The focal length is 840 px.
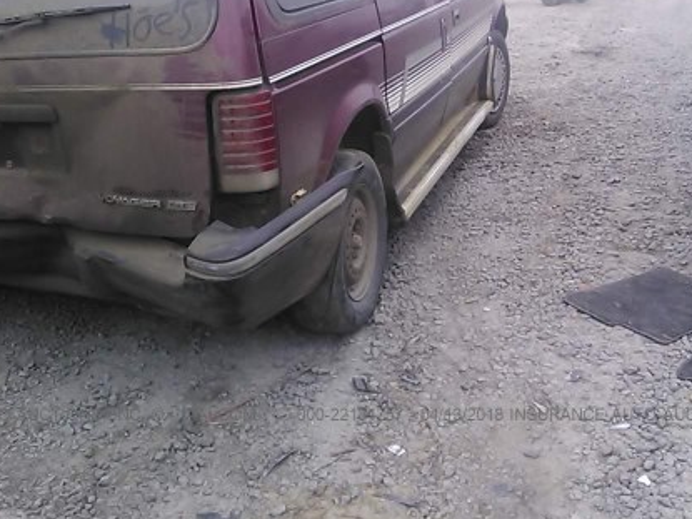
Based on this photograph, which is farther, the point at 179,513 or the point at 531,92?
the point at 531,92

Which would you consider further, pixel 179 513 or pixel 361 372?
pixel 361 372

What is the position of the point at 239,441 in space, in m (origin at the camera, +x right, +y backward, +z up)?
(-0.37, -2.87, -0.62)

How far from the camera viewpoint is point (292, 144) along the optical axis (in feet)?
8.95

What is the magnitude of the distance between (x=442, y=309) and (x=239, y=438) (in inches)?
46.5

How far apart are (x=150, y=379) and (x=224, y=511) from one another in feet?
2.61

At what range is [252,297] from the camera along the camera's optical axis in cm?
258

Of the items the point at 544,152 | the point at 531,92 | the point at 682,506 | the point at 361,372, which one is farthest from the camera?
the point at 531,92

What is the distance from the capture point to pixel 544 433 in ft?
9.46

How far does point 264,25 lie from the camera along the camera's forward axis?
8.33 ft

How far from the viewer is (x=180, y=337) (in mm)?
3437

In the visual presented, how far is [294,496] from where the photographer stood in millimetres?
2630

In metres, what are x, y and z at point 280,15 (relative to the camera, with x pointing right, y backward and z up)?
(-0.21, -2.65, 0.78)

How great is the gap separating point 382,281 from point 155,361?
1113 millimetres

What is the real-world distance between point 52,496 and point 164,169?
109 cm

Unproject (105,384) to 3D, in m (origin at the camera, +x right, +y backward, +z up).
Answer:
(-0.92, -3.17, -0.48)

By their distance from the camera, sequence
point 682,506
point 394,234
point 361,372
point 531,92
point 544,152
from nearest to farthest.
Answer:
point 682,506
point 361,372
point 394,234
point 544,152
point 531,92

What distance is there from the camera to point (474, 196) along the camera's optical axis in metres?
4.96

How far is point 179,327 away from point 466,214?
1.89 m

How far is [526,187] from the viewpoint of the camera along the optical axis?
504 cm

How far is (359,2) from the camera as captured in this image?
10.8ft

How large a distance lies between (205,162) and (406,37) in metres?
1.61

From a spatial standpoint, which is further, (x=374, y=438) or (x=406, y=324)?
(x=406, y=324)
